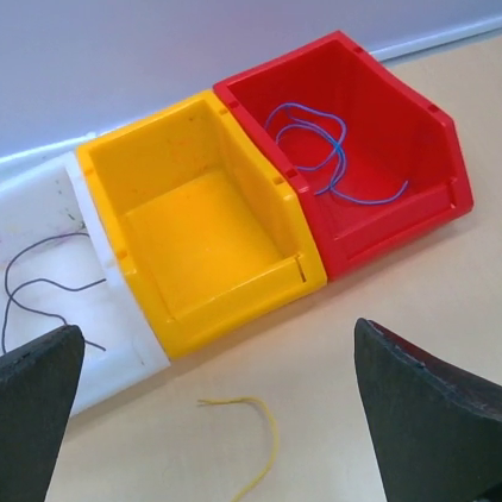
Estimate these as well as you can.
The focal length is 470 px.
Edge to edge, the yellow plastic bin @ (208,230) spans 12.0 centimetres.
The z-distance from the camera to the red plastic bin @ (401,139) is 36.3 centimetres.
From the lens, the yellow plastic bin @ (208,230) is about 39.7 centimetres away.
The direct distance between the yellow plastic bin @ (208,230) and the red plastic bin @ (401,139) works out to 16.9 centimetres.
